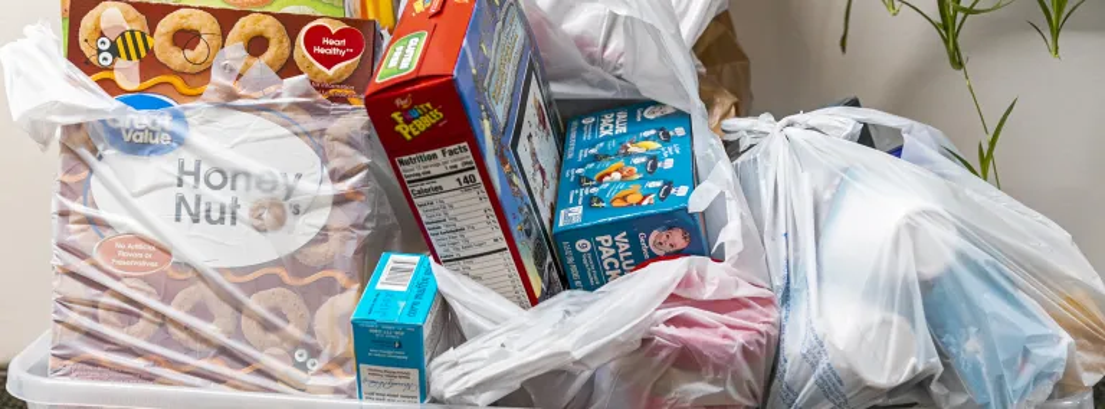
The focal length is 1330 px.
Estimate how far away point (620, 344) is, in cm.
107.5
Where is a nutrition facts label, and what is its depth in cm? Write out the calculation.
Pixel: (462, 218)
Endpoints: (422, 153), (525, 307)
Size in pixels = √((525 − 422)² + (307 − 153)²) = 185 px
Physical size ≈ 15.4 cm
Depth = focal length × physical size ÷ size in pixels = 1330 × 15.4 ÷ 185 = 110.7 cm
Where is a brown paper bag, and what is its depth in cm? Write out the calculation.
Pixel: (722, 72)
Endpoints: (718, 15), (720, 133)
Size in pixels = √((720 − 718)² + (133 − 15)²) = 118 px
Physical size ≈ 13.4 cm
Depth = focal length × physical size ÷ size in pixels = 1330 × 13.4 ÷ 118 = 151.0 cm
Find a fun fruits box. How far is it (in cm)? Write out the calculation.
Pixel: (626, 193)
Endpoints: (594, 288), (655, 104)
Size in pixels = √((655 − 594)² + (288 − 104)²) = 194 px
Physical size ≈ 17.0 cm
Depth = focal length × physical size ÷ size in pixels = 1330 × 17.0 ÷ 194 = 116.5 cm
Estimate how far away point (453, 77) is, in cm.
101.7
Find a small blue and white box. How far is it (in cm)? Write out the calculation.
Pixel: (399, 330)
Endpoints: (389, 401), (409, 255)
Size in pixels = √((409 − 389)² + (401 − 255)²) = 147 px
Physical size ≈ 12.1 cm
Depth = focal length × physical size ÷ size in pixels = 1330 × 12.1 ÷ 147 = 109.5 cm
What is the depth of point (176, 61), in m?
1.17
